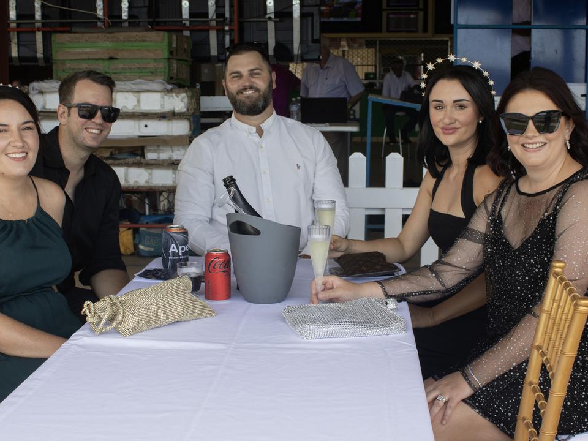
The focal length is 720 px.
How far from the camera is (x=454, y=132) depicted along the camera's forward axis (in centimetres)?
272

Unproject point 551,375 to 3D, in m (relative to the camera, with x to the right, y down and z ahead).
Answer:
(0.55, 0.33, 1.57)

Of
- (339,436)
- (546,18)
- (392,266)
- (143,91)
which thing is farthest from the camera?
(546,18)

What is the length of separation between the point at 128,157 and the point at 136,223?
594mm

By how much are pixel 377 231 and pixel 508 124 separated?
4174mm

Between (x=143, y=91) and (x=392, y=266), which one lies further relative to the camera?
(x=143, y=91)

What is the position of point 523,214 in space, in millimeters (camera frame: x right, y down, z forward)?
(666, -19, 2121)

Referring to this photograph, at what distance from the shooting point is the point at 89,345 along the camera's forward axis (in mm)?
1619

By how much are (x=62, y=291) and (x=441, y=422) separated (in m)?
1.71

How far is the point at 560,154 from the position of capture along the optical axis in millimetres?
2093

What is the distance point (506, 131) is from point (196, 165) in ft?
5.29

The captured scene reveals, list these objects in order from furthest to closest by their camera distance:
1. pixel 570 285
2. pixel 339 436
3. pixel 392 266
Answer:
pixel 392 266
pixel 570 285
pixel 339 436

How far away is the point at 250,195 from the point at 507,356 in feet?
5.56

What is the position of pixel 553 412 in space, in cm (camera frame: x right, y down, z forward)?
(55, 41, 156)

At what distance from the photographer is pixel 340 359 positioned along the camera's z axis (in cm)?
156

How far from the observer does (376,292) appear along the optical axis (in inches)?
85.3

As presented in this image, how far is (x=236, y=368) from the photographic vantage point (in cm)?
149

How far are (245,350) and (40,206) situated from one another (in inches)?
43.0

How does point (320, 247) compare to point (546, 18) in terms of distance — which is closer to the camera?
point (320, 247)

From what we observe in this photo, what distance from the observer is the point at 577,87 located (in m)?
6.45

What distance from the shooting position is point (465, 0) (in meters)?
6.48

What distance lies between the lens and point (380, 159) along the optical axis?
46.5 feet

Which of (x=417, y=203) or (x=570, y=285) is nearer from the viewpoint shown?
(x=570, y=285)
